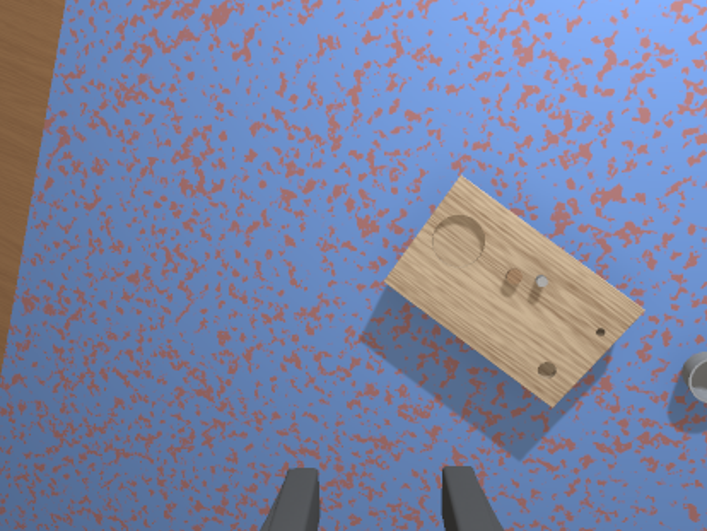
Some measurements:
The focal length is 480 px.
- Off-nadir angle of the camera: 16°
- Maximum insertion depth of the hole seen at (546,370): 0.008 m
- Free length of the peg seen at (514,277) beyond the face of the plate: 0.008 m
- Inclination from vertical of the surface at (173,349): 90°
